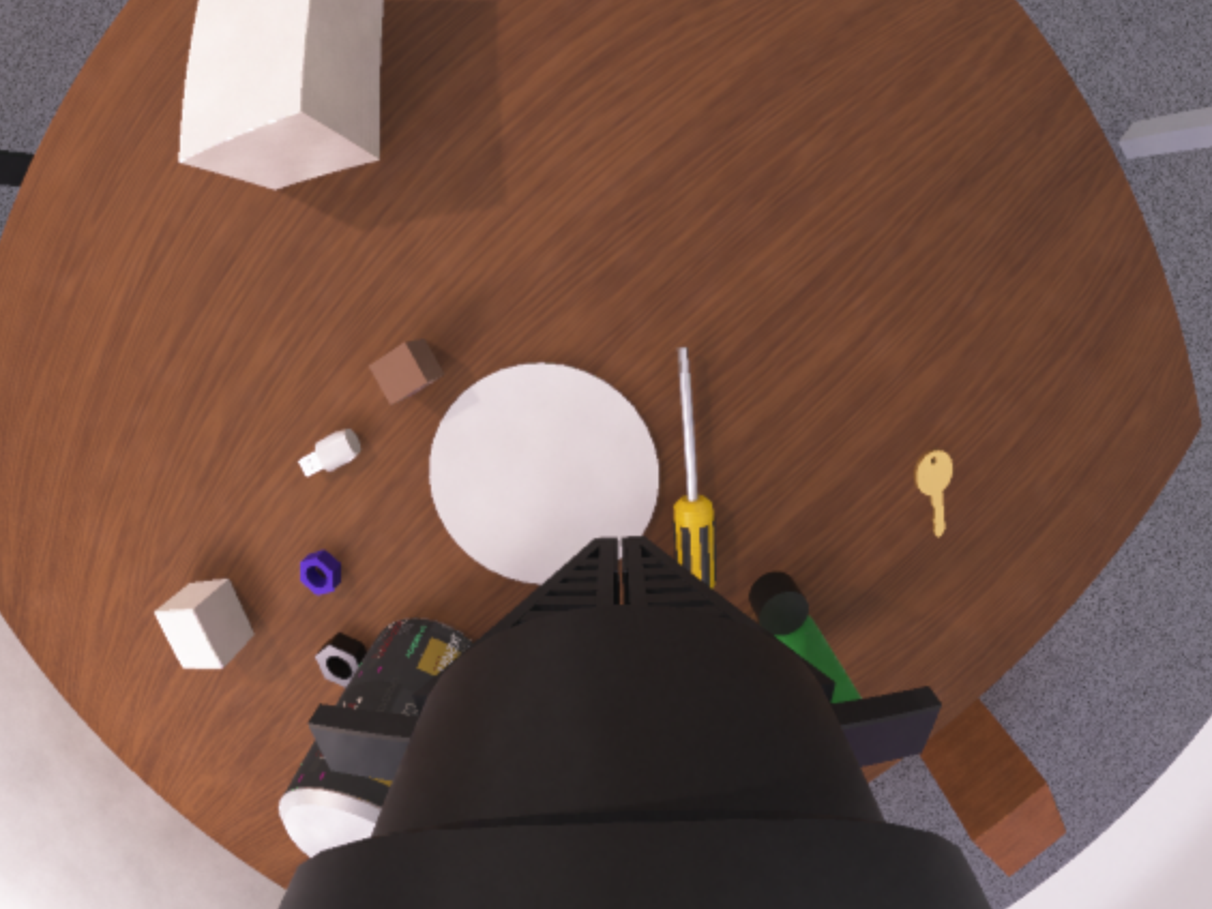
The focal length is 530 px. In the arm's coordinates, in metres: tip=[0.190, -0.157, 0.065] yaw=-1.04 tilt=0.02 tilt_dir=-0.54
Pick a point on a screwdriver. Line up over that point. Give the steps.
Screwdriver: at (693, 507)
Spot straight below the gripper: (613, 461)
Error right in the image ≈ 0.033 m
Error up in the image ≈ -0.017 m
Image right, in the arm's axes = (cos(yaw), sin(yaw)) = (cos(-1.04), sin(-1.04)) = (0.506, -0.862)
Image up, in the arm's axes = (-sin(yaw), cos(yaw)) = (0.862, 0.506)
Move = error right × image right + error up × image up = 0.033 × (0.506, -0.862) + (-0.017) × (0.862, 0.506) = (0.002, -0.037) m
New position = tip + move = (0.190, -0.157) + (0.002, -0.037) = (0.192, -0.194) m
Length of the move = √(0.002² + (-0.037)²) = 0.037 m
Lined up already (within 0.02 m)? 0.037 ≥ 0.02, so no
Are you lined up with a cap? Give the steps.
Cap: at (777, 603)
Spot straight below the gripper: (613, 461)
Error right in the image ≈ 0.072 m
Error up in the image ≈ -0.064 m
Image right, in the arm's axes = (cos(yaw), sin(yaw)) = (cos(-1.04), sin(-1.04)) = (0.506, -0.862)
Image up, in the arm's axes = (-sin(yaw), cos(yaw)) = (0.862, 0.506)
Move = error right × image right + error up × image up = 0.072 × (0.506, -0.862) + (-0.064) × (0.862, 0.506) = (-0.019, -0.094) m
New position = tip + move = (0.190, -0.157) + (-0.019, -0.094) = (0.171, -0.251) m
Length of the move = √((-0.019)² + (-0.094)²) = 0.096 m
Lined up (within 0.02 m)? 0.096 ≥ 0.02, so no
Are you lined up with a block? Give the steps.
Block: at (406, 369)
Spot straight below the gripper: (613, 461)
Error right in the image ≈ -0.079 m
Error up in the image ≈ 0.045 m
Image right, in the arm's axes = (cos(yaw), sin(yaw)) = (cos(-1.04), sin(-1.04)) = (0.506, -0.862)
Image up, in the arm's axes = (-sin(yaw), cos(yaw)) = (0.862, 0.506)
Move = error right × image right + error up × image up = -0.079 × (0.506, -0.862) + 0.045 × (0.862, 0.506) = (-0.001, 0.091) m
New position = tip + move = (0.190, -0.157) + (-0.001, 0.091) = (0.189, -0.066) m
Length of the move = √((-0.001)² + 0.091²) = 0.091 m
Lined up (within 0.02 m)? 0.091 ≥ 0.02, so no
